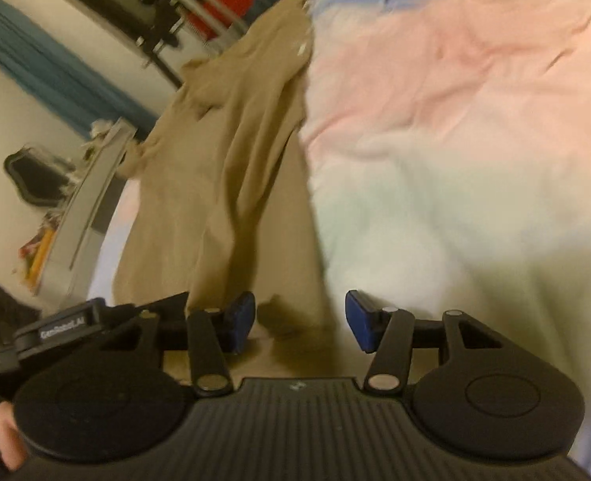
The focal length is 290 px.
Point (283,45) and point (130,207): which is further from the camera? Answer: Point (130,207).
Is point (91,196) less than 2 m from the camera? Answer yes or no. Answer: Yes.
What's the camera depth reading for point (111,122)? Answer: Approx. 1.560 m.
Between point (111,122) and point (500,280), how far is it? Answer: Approx. 2.125 m.
What's the camera depth reading for point (500,280)? Answer: Approx. 0.114 m.
I'd like the distance from the camera to point (282,54). Answer: Approx. 0.350 m.
0.7 m — is point (91,87) closer than that to the camera? Answer yes or no. Answer: No.
